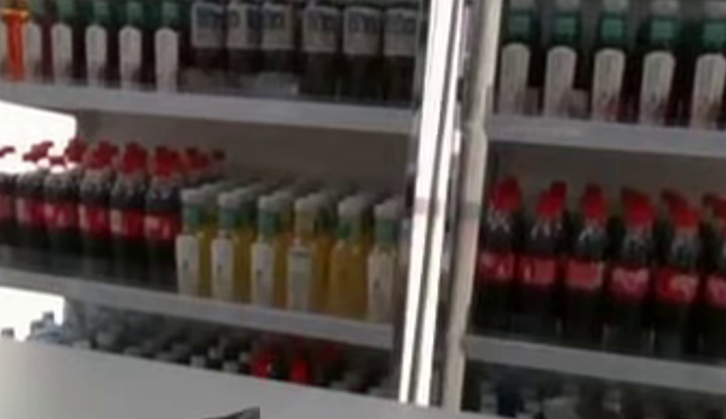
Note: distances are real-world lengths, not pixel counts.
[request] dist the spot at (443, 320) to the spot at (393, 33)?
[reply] about 0.49 m
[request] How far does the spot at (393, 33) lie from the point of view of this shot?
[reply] about 1.22 m
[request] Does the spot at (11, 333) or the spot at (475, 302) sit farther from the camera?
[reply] the spot at (11, 333)
